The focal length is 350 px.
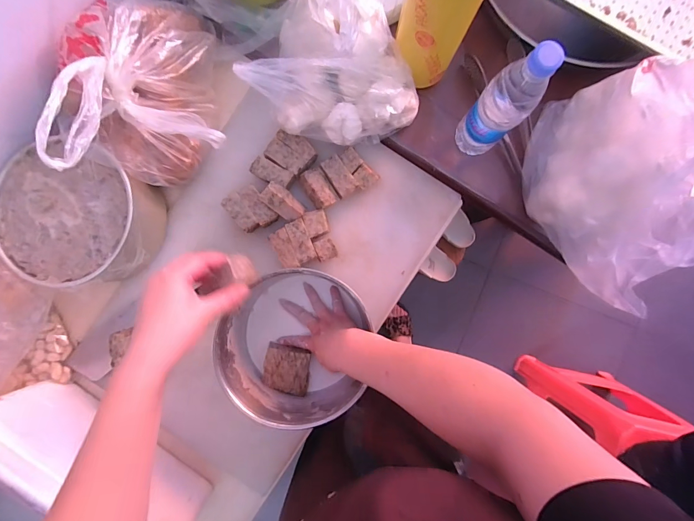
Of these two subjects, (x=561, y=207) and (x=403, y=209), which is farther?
(x=403, y=209)

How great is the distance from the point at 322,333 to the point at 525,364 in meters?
1.099

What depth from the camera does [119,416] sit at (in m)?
0.305

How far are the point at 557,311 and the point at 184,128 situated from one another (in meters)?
1.736

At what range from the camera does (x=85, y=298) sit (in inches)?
22.78

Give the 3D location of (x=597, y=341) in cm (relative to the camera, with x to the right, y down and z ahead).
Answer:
(108.3, 35.1, 149.6)

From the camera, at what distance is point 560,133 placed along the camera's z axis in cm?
50.3

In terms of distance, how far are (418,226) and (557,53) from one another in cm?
29.0

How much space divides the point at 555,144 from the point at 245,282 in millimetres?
474

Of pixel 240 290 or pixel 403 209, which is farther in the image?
pixel 403 209

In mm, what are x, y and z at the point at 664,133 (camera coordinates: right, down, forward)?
(348, -139, 380)

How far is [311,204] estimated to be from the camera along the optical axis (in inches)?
22.58

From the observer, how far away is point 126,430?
0.304m

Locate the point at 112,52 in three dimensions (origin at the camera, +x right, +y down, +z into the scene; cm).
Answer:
(-30.1, -26.7, 44.5)

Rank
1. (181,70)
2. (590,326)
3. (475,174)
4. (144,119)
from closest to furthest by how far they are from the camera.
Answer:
(144,119) < (181,70) < (475,174) < (590,326)

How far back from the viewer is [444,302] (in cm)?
137.5

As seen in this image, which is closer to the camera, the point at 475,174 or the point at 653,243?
the point at 653,243

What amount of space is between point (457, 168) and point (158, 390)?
1.714 feet

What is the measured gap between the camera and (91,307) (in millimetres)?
591

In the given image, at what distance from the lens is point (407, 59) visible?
51.6 cm

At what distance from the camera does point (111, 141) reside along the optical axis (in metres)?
0.479

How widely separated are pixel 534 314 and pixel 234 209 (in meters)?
1.664

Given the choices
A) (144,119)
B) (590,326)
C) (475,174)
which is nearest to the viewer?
(144,119)
